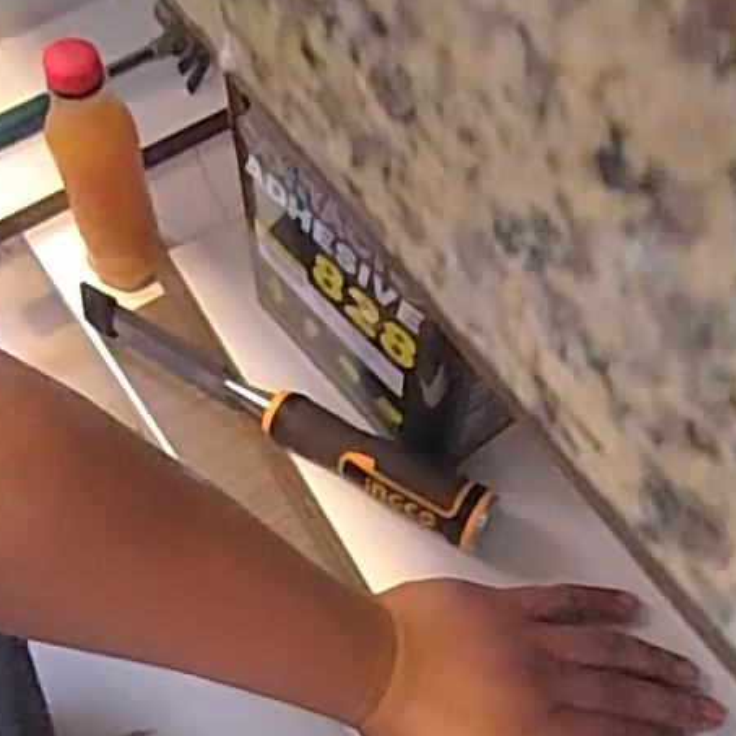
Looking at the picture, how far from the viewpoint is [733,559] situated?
63mm

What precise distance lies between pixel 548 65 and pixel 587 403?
0.079ft

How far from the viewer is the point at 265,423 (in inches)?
22.24

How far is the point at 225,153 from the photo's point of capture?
2.445ft

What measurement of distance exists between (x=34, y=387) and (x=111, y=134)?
0.276 metres

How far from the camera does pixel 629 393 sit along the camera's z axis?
0.064 m

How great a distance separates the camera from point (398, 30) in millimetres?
65

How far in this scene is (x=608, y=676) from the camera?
1.595 ft

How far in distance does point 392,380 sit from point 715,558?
1.479 feet

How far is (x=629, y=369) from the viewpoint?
0.205 ft

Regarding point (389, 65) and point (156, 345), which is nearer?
point (389, 65)

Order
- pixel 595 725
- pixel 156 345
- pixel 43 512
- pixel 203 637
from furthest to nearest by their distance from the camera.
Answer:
pixel 156 345, pixel 595 725, pixel 203 637, pixel 43 512

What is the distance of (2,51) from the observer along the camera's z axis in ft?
2.652

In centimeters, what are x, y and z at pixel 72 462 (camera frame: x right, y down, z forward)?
(-9.8, 3.1, 34.0)

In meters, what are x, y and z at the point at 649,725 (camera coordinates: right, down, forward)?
(0.130, 0.165, 0.480)

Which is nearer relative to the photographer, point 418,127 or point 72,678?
point 418,127

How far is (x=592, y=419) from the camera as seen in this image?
7.0 cm

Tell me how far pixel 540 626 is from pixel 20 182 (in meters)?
0.481

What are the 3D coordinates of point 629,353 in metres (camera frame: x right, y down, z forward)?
(0.015, -0.001, 0.061)

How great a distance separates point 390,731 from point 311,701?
4.0cm

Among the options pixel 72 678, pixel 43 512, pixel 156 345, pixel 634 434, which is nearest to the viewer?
pixel 634 434

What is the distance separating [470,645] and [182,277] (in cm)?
29.7
